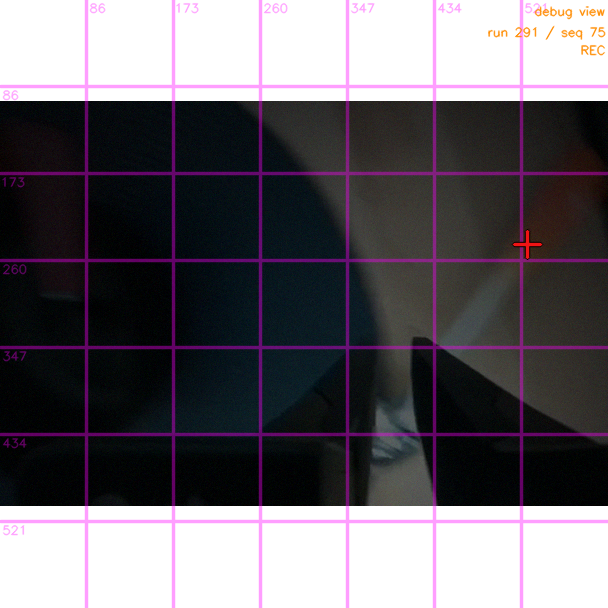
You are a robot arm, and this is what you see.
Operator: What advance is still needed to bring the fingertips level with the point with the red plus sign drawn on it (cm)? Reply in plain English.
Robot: Roughly 9.5 cm ahead of the tips.
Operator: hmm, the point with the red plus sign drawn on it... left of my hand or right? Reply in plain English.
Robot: Right!
